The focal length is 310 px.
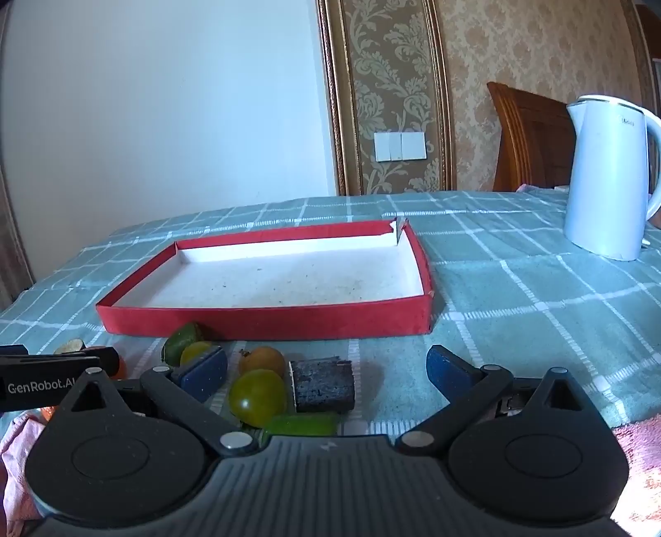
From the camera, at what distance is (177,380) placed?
89 mm

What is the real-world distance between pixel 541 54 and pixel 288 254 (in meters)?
1.468

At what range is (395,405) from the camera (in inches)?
6.71

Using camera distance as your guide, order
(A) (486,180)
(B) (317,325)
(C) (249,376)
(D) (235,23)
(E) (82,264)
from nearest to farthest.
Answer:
(C) (249,376) → (B) (317,325) → (E) (82,264) → (D) (235,23) → (A) (486,180)

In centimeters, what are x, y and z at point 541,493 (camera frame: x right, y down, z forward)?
(3.8, 3.8, 3.4)

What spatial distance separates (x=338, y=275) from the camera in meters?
0.328

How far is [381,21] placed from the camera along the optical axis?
2.267 ft

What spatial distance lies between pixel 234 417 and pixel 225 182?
847 millimetres

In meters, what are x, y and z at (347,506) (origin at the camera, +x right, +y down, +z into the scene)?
(0.003, 0.037, 0.039)

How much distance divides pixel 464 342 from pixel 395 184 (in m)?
0.781

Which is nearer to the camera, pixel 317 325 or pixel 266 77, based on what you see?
pixel 317 325

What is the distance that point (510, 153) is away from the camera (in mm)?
888

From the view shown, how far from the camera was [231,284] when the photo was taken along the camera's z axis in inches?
13.10

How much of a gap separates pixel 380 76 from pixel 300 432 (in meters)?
0.933

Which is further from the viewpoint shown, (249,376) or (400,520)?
(249,376)

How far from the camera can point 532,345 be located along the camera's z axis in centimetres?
19.4

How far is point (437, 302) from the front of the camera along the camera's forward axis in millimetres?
264

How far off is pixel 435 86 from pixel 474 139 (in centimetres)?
26.4

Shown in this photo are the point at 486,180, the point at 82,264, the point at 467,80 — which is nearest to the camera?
the point at 82,264

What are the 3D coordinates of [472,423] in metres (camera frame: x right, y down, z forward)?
(0.035, 0.035, 0.062)

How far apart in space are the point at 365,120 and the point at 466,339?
2.553 ft

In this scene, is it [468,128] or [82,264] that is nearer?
[82,264]

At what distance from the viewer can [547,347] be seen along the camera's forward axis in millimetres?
188
